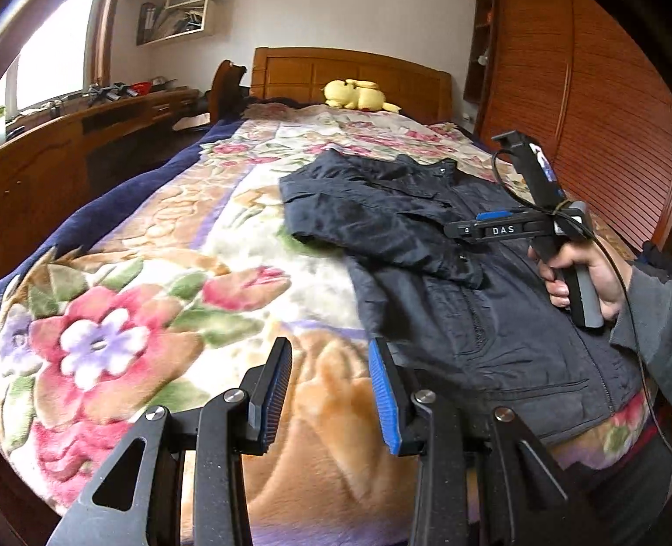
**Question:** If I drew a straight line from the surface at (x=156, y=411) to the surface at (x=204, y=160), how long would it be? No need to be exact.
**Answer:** 0.64 m

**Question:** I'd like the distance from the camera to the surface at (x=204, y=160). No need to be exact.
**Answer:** 0.56 m

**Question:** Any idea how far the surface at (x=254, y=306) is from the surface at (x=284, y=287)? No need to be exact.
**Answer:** 0.04 m

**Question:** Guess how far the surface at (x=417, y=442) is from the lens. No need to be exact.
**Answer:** 0.06 m

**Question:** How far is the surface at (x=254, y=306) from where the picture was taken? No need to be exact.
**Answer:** 0.21 m

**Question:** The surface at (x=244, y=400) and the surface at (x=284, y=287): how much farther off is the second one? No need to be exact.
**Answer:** 0.17 m

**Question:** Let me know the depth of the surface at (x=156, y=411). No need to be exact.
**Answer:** 0.06 m

